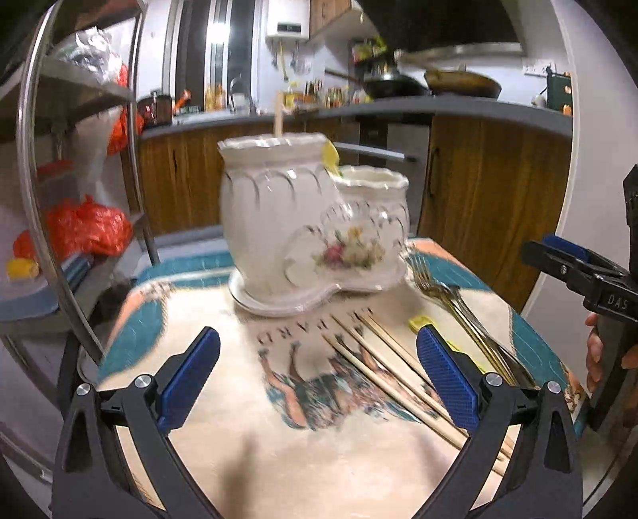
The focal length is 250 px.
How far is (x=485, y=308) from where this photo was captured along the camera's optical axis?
0.728 feet

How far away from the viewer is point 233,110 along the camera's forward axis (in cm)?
153.1

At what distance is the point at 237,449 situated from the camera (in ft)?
0.365

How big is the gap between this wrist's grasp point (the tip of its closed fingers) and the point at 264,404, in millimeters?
72

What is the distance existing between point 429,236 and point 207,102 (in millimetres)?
1953

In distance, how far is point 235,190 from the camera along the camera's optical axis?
0.158 metres

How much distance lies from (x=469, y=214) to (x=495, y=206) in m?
0.082

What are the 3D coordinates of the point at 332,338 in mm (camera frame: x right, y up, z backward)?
(14, -65, -200)

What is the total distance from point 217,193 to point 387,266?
144.6 cm

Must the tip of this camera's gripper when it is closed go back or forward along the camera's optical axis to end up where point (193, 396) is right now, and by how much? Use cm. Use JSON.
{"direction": "back", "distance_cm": 5.7}

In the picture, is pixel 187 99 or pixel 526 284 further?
pixel 187 99

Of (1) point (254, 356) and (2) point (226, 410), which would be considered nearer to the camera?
(2) point (226, 410)

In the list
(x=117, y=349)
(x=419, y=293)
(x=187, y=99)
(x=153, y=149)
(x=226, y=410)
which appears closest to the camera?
(x=226, y=410)

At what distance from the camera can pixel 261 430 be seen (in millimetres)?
125

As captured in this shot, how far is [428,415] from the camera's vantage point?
13.1 cm

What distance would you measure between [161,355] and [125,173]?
5.064 ft

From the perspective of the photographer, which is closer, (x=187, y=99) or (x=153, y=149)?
(x=153, y=149)

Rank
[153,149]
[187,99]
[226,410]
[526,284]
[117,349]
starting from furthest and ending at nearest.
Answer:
[187,99]
[153,149]
[526,284]
[117,349]
[226,410]

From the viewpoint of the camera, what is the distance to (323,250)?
0.191 m

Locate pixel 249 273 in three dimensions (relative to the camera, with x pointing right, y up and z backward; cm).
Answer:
(-5.4, -0.9, -19.4)

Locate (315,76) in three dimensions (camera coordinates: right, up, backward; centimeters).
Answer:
(-0.6, 154.6, -163.3)

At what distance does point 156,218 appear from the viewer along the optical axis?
1330 millimetres

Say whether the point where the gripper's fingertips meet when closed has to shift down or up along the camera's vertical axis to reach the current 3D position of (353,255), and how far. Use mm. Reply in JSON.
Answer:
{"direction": "up", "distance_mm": 40}

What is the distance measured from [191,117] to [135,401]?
2.079m

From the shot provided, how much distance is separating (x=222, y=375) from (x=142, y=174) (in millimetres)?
1544

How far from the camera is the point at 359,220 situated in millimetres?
195

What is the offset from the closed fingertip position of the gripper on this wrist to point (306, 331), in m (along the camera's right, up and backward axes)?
(-0.008, -0.026, -0.077)
